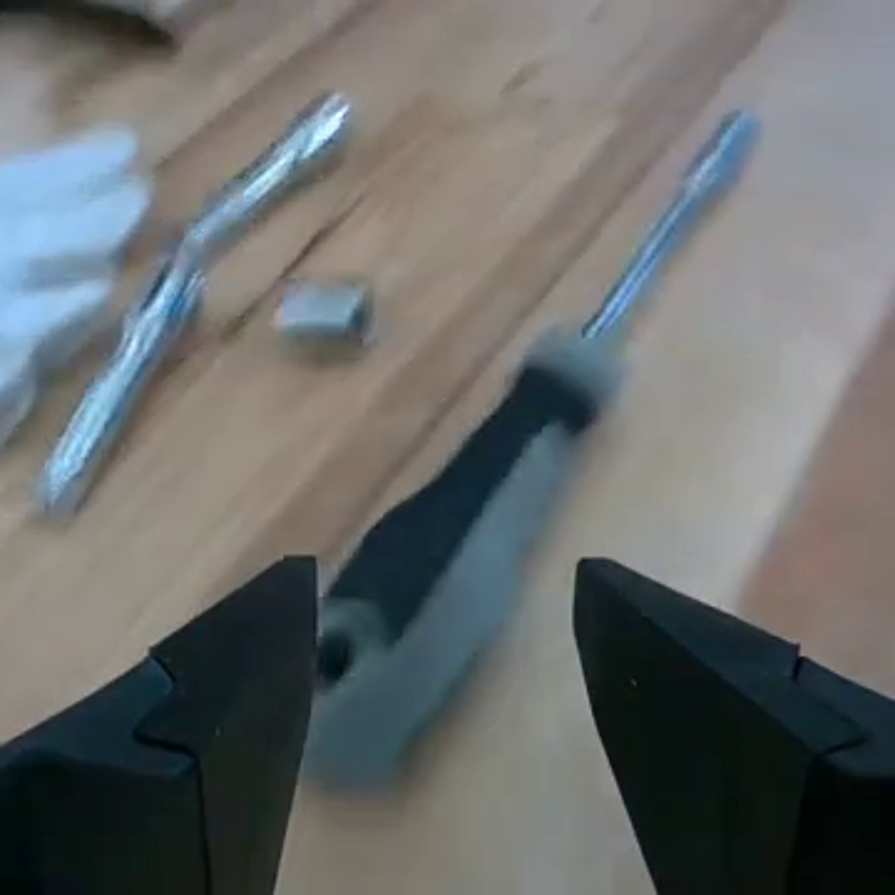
A robot ignoring depth compares the image sizes of the silver rod at pixel (724, 152) and the black-handled screwdriver at pixel (416, 607). Would it underestimate or overestimate the true size of the silver rod at pixel (724, 152) relative to the black-handled screwdriver at pixel (416, 607)?
=> underestimate
In top-left-origin pixel coordinates, is the y of the black-handled screwdriver at pixel (416, 607) minus the y of the silver rod at pixel (724, 152) positive or negative?
=> positive
In the camera image, is it false that the silver rod at pixel (724, 152) isn't on the black-handled screwdriver at pixel (416, 607)'s right?
=> yes
If they were exactly equal in size, which would fill more of the frame: the black-handled screwdriver at pixel (416, 607) or the silver rod at pixel (724, 152)?
=> the black-handled screwdriver
If the gripper needs to retreat from the silver rod at pixel (724, 152), does it go left or right from the camera's viewpoint?
=> left
